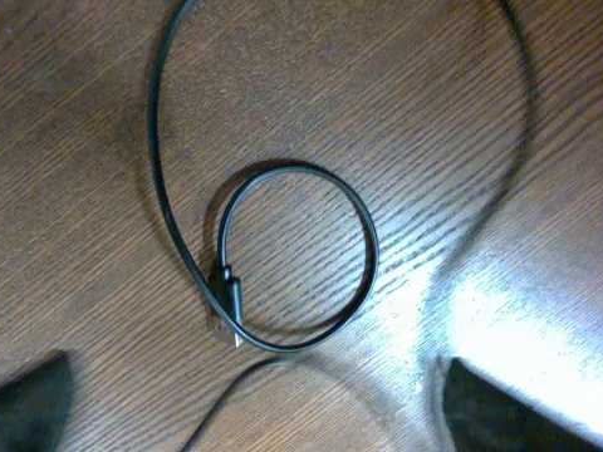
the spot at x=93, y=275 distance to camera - 6.0 in.
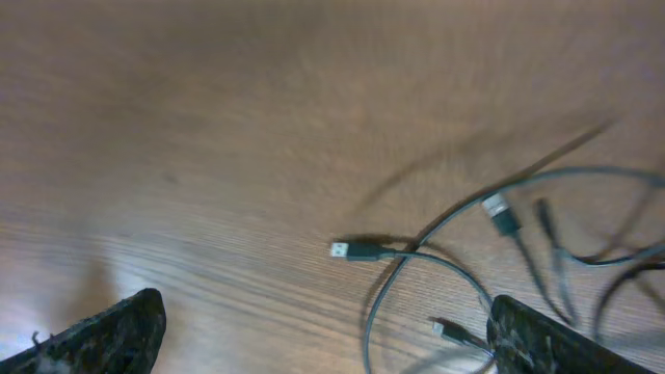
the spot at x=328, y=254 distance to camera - 10.8 in.
